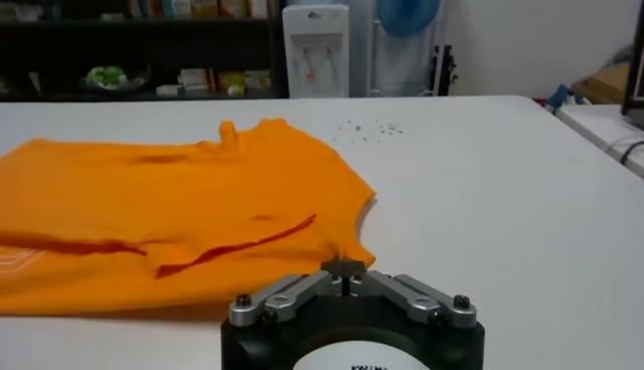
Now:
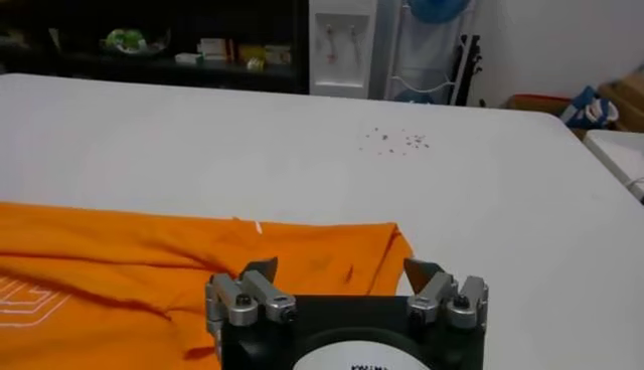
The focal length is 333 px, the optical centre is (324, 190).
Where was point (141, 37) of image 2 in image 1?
[121, 73]
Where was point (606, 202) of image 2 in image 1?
[586, 165]
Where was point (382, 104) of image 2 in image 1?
[356, 100]
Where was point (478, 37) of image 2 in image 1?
[450, 47]
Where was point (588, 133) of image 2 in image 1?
[559, 108]
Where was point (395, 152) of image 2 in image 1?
[370, 140]
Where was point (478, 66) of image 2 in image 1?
[454, 74]
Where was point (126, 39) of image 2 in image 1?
[106, 76]
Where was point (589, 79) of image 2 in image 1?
[561, 80]
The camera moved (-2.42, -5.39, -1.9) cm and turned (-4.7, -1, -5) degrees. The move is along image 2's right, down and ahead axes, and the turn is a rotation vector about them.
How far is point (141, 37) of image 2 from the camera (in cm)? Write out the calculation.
Same point in image 1: (121, 73)
Lens distortion: small
Corrected for the turn = (121, 73) rotated by (4.7, 1, 5) degrees = (134, 25)
Shift in y = 25 − 37 = -12 px
Pixels from centre = 25 − 190 = -165 px
Depth = (focal length × move down − pixels from centre × move ahead) ÷ shift = (333 × (-5.39) − (-165) × (-1.9)) ÷ (-12) = (-1794.87 − 313.5) ÷ (-12) = -2108.37 ÷ (-12) = 175.7 cm
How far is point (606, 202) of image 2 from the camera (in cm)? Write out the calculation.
Same point in image 1: (586, 165)
Lens distortion: small
Corrected for the turn = (586, 165) rotated by (4.7, 1, 5) degrees = (600, 161)
Shift in y = 161 − 202 = -41 px
Pixels from centre = 161 − 190 = -29 px
Depth = (focal length × move down − pixels from centre × move ahead) ÷ shift = (333 × (-5.39) − (-29) × (-1.9)) ÷ (-41) = (-1794.87 − 55.1) ÷ (-41) = -1849.97 ÷ (-41) = 45.1 cm
